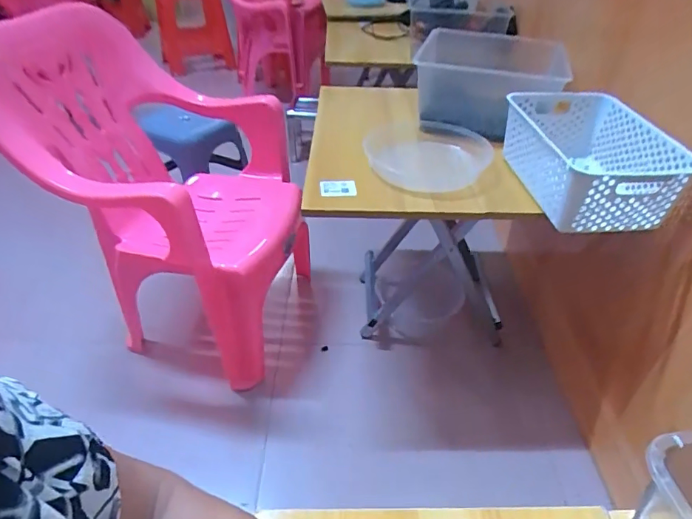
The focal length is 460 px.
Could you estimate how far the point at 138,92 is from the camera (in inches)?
48.28

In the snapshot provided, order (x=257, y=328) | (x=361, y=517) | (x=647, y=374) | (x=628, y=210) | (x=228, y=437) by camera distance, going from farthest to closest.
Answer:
1. (x=257, y=328)
2. (x=228, y=437)
3. (x=647, y=374)
4. (x=628, y=210)
5. (x=361, y=517)

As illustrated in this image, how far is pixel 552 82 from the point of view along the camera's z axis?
82.7 cm

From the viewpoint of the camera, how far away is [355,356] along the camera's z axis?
1.141 metres

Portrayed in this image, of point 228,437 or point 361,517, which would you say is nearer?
point 361,517

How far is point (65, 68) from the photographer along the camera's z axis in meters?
1.017

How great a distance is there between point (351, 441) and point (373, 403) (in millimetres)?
109

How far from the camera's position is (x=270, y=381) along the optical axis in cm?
114.4

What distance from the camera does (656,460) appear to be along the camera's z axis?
0.258 m

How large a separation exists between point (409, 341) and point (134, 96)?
0.958 meters

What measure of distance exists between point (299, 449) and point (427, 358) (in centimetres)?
39.3

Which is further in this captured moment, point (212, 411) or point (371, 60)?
point (371, 60)

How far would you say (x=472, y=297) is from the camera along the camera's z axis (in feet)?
3.783

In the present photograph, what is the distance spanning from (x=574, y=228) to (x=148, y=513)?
64.6cm

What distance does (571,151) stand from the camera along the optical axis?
0.918 meters

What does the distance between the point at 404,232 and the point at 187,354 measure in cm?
64.5

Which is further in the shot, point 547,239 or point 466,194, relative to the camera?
point 547,239

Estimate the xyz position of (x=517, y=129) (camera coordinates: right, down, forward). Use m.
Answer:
(0.302, -0.226, 0.805)

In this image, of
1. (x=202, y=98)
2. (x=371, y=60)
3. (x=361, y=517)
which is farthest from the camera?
(x=371, y=60)

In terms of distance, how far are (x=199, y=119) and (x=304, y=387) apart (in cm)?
99.8

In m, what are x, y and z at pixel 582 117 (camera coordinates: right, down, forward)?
(0.444, -0.264, 0.852)

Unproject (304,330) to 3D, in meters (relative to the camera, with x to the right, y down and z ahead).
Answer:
(-0.109, 0.196, 1.233)

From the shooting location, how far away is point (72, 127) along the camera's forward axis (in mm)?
1027
